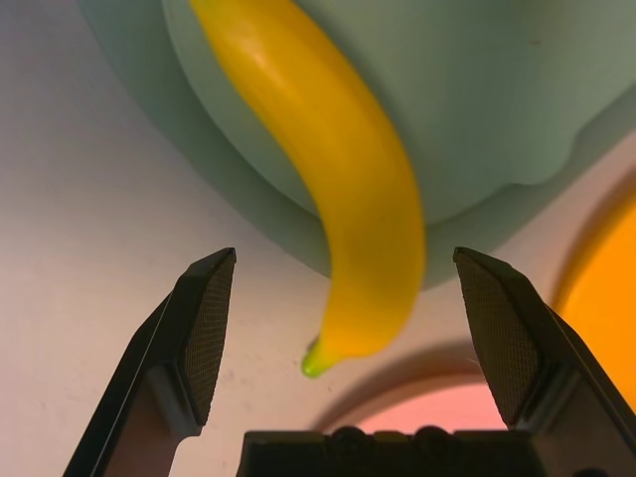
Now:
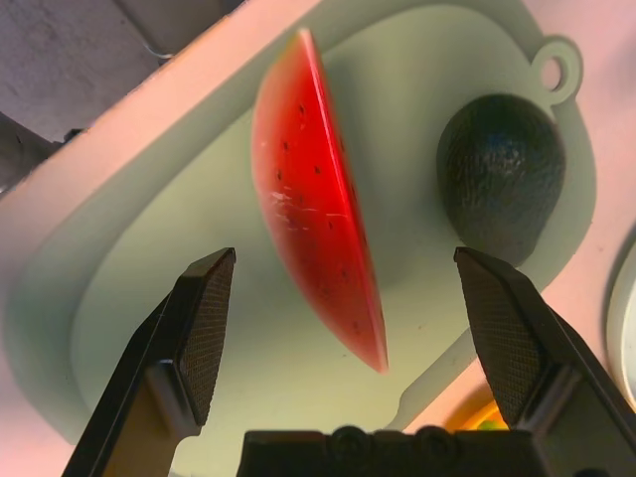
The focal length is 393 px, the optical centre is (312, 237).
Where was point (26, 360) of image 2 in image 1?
[133, 37]
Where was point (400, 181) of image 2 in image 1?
out of view
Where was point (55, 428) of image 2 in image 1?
[173, 147]
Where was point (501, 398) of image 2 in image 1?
on the gripper
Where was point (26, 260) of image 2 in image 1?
out of view
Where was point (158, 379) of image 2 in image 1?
on the gripper
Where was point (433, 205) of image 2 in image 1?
out of view
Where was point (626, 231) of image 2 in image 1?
out of view
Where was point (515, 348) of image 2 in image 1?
on the gripper
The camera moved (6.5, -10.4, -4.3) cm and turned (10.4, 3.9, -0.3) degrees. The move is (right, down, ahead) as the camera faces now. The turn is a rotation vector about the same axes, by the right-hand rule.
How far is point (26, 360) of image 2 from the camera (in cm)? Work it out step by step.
Match in image 1: (133, 37)
Lens distortion: small
With the camera's turn undone = (133, 37) rotated by (-10.4, -3.9, 0.3) degrees = (115, 114)
Disparity in y = 114 - 360 = -246 px
Pixels from centre = 114 - 237 = -123 px
Depth = (focal length · move down - pixels from centre · move ahead) / disparity = (393 · (-10.4) - (-123) · (-4.3)) / (-246) = (-4087.2 - 528.9) / (-246) = -4616.1 / (-246) = 18.8 cm
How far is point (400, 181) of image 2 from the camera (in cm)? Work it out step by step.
Match in image 1: out of view, so can't triangulate
Depth by eye ≈ 21.0 cm
